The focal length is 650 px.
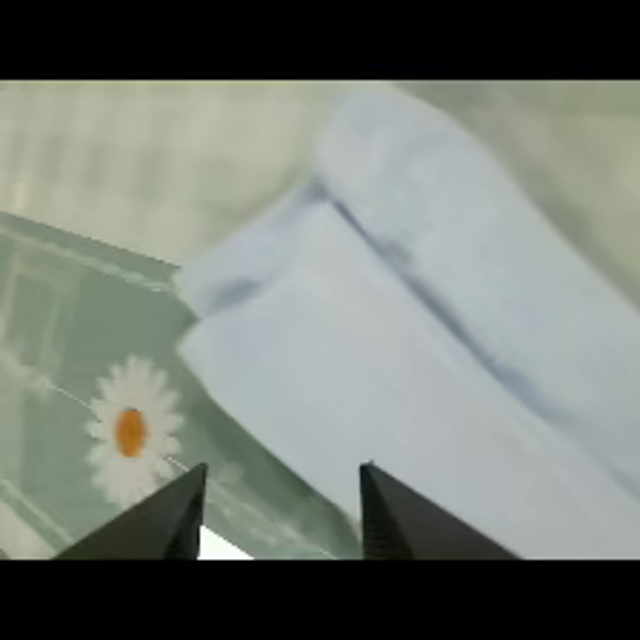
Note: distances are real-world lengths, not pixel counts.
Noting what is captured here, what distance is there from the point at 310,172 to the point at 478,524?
205 millimetres

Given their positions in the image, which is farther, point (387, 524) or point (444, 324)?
point (444, 324)

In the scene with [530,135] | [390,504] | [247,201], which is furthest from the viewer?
[247,201]

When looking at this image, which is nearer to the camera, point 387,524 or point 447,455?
point 387,524

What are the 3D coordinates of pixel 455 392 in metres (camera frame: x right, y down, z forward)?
(0.085, 0.018, 0.314)

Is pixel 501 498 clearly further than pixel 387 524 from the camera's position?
Yes

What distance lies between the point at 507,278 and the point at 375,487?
6.39 inches

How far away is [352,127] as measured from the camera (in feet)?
1.12

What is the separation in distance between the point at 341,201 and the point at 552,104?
11.0 centimetres

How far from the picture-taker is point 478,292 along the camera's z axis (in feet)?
1.00

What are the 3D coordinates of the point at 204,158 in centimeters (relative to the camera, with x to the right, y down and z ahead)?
(-4.7, -12.7, 42.2)

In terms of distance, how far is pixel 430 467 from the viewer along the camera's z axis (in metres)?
0.32

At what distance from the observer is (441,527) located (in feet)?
0.48

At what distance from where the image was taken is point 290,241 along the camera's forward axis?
1.227 ft

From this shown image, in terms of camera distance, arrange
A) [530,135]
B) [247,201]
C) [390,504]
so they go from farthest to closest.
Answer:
[247,201]
[530,135]
[390,504]

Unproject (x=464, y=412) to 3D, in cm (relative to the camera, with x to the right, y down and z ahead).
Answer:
(8.9, 2.7, 31.2)

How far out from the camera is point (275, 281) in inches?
15.06

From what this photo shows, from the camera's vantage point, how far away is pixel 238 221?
40.2 cm

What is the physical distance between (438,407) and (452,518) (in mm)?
172

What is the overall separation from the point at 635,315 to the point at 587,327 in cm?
1.9

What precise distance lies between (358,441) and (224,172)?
7.39 inches

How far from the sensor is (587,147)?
276 mm

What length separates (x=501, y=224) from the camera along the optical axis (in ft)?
0.98
